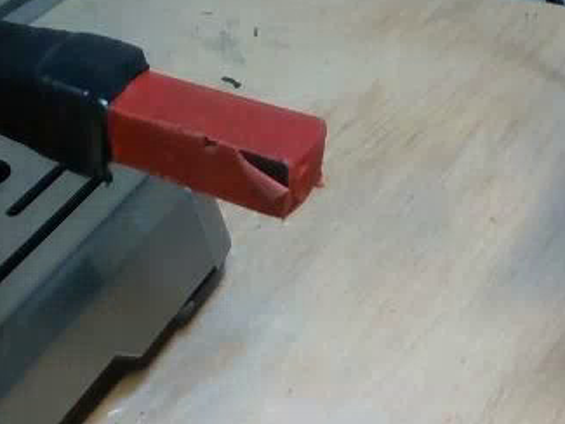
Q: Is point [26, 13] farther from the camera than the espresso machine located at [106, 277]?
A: yes
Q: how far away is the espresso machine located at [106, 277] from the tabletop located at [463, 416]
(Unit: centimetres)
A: 13.3
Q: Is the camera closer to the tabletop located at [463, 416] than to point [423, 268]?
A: yes
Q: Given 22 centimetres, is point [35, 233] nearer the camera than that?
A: no
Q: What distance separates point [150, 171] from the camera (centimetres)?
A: 24.4
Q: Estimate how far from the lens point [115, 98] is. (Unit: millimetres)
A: 240
